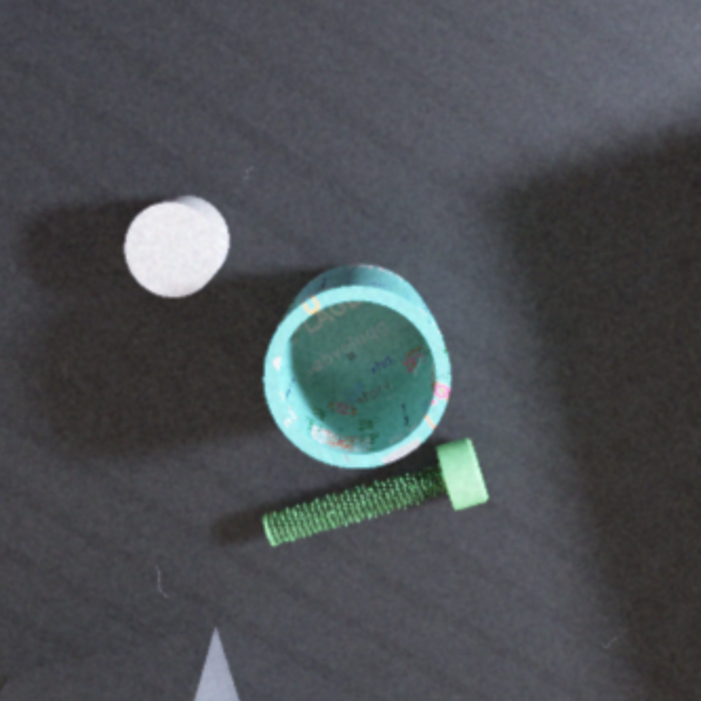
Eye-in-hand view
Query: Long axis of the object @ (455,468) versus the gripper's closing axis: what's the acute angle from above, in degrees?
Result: 16
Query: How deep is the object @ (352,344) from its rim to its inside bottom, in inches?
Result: 1.8
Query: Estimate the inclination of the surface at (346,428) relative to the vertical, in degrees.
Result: 2
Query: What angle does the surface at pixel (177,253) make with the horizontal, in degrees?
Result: 0
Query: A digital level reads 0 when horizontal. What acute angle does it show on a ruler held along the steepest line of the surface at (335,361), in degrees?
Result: 0
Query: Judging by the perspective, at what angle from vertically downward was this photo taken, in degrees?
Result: 12
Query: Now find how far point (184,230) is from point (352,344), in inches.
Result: 2.3
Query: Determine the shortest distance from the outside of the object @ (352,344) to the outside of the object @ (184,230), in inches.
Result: 0.9
